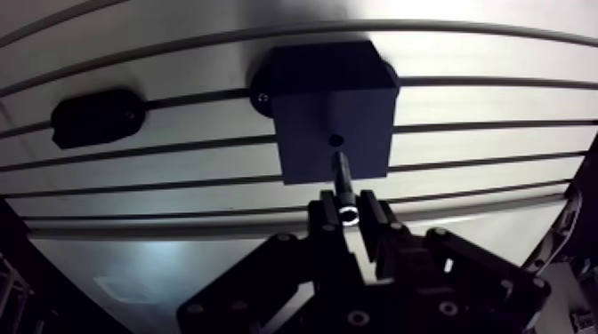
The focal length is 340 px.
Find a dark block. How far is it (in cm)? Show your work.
Location: (333, 83)
Edge pixels: (273, 116), (394, 107)
Size in the image = √((394 − 273)² + (116 − 107)²) = 121 px
Physical size ≈ 7.3 cm
Distance from the camera = focal length × physical size ÷ size in the image = 340 × 7.3 ÷ 121 = 20.5 cm
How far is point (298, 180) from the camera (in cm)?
23.9
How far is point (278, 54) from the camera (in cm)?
23.2
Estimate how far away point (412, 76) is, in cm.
26.3
